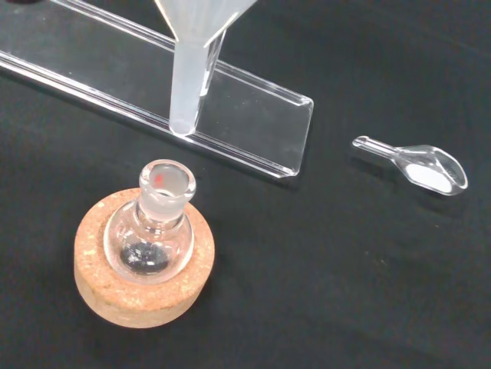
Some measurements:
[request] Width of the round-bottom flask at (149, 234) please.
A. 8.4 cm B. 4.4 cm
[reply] B.
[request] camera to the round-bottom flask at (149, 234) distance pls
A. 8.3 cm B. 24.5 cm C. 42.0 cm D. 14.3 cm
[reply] B.
